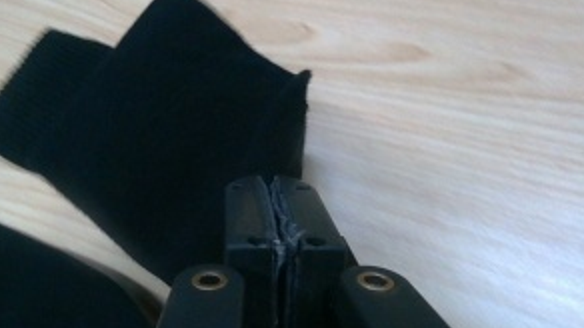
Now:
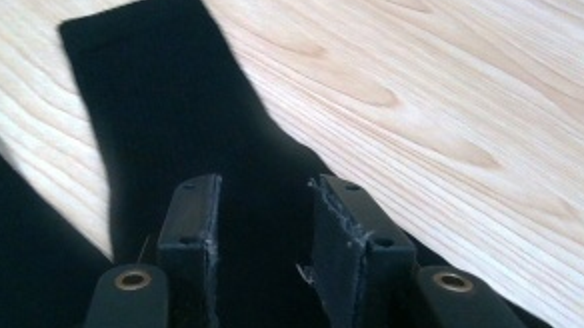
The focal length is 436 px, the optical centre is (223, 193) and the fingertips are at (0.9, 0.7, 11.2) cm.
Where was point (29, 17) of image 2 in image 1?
out of view
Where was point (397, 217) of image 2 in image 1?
[335, 136]
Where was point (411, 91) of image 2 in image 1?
[322, 16]
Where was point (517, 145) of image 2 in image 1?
[440, 27]
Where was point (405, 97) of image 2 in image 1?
[318, 24]
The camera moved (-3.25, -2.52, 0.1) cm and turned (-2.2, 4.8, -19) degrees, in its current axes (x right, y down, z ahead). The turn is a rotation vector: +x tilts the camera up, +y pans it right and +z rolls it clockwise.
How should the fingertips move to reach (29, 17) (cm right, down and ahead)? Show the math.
Same point in image 1: out of view, so can't triangulate
Depth ≈ 21.6 cm
Right of the camera = (x - centre x) · depth / focal length = (29 - 223) · 21.6 / 436 = -9.6 cm
Down from the camera = (y - centre y) · depth / focal length = (17 - 193) · 21.6 / 436 = -8.7 cm
From the fingertips = (right, down, depth) - fingertips = (-9.6, -8.7, 21.6) - (0.9, 0.7, 11.2) = (-10.5, -9.4, 10.4) cm
Is that point where the fingertips would close? no
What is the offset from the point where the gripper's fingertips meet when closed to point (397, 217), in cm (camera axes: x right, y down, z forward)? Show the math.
Same point in image 1: (335, 136)
Lens distortion: small
With the camera's turn undone = (335, 136) rotated by (2.2, -4.8, 19) degrees = (313, 154)
Disparity in x = 313 - 397 = -84 px
Pixels from centre = 313 - 223 = 90 px
Depth = (focal length · move right - pixels from centre · move ahead) / disparity = (436 · (-3.25) - 90 · 0.1) / (-84) = (-1417 - 9) / (-84) = -1426 / (-84) = 17.0 cm
Right of the camera = (x - centre x) · depth / focal length = (397 - 223) · 17.0 / 436 = 6.8 cm
Down from the camera = (y - centre y) · depth / focal length = (217 - 193) · 17.0 / 436 = 0.9 cm
From the fingertips = (right, down, depth) - fingertips = (6.8, 0.9, 17.0) - (0.9, 0.7, 11.2) = (5.9, 0.2, 5.8) cm
Is that point where the fingertips would close? no
